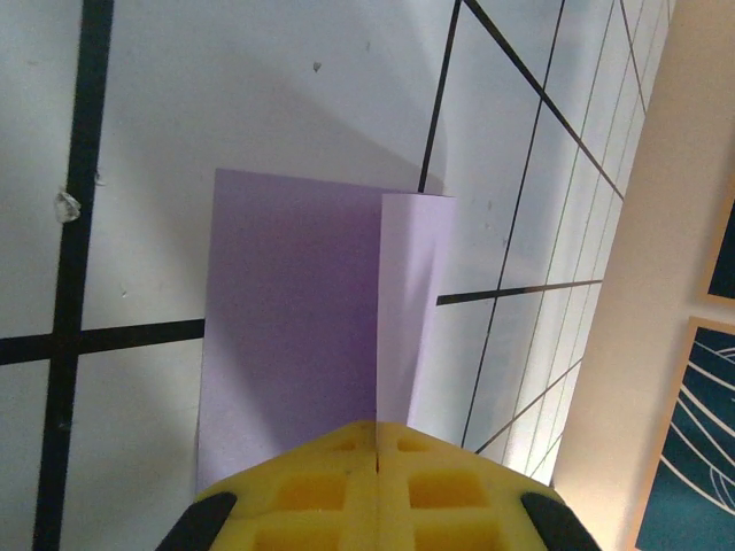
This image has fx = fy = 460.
Q1. Say the depth of the dark blue panel at (701, 448). Give it in cm.
A1. 56.1

Q2. Where along the depth axis is the white tiled bench at (230, 92), counting from the camera? Give it in cm.
A2. 8.2

Q3. Looking at this photo, what's the depth of the beige wooden wall at (655, 287)? Give it in cm.
A3. 58.2

Q4. Quick check: how far is the surface at (129, 101) from the beige wooden wall at (655, 287)? Give it in cm.
A4. 65.9

Q5. What depth does the camera see the surface at (107, 247) at? Give it in cm.
A5. 7.1

Q6. At what distance from the camera does the surface at (262, 211) appear? Give it in cm.
A6. 9.5

Q7. camera to the surface at (372, 408) distance pls
Give it in cm.
A7. 15.3

Q8. Quick one: depth of the surface at (496, 111)? Give it in cm.
A8. 17.9

